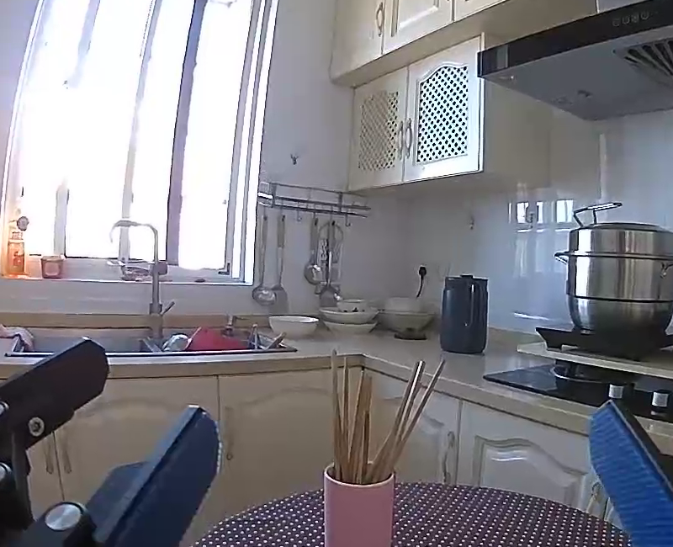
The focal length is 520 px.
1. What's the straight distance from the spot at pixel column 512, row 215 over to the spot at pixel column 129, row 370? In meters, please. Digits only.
1.34
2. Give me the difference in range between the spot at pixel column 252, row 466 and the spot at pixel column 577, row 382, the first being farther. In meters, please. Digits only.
0.23
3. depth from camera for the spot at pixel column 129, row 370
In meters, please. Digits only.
1.15
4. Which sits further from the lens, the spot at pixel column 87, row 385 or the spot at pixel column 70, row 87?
spot at pixel column 70, row 87
